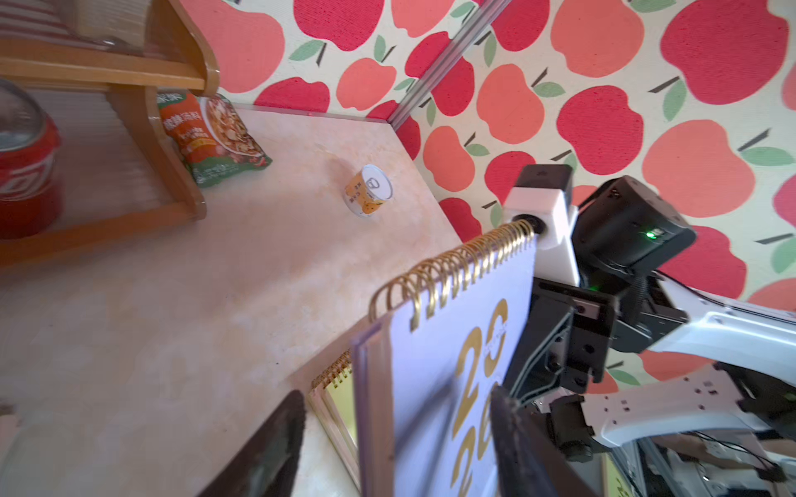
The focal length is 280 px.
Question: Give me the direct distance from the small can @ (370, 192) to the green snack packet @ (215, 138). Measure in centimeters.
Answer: 23.6

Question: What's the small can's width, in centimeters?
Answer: 9.3

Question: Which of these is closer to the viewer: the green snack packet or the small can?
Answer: green snack packet

